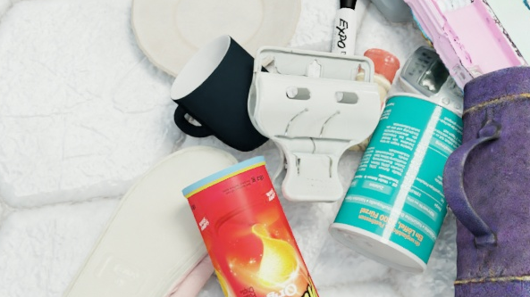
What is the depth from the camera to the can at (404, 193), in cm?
79.5
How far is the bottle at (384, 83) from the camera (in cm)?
86.4
